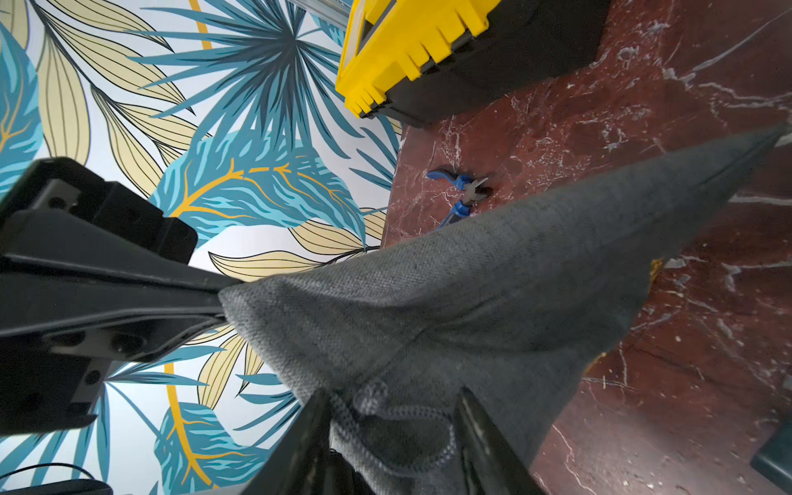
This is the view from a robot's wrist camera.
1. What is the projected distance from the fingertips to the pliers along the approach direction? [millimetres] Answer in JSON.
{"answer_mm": 309}
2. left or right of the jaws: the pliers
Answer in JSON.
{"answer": "right"}
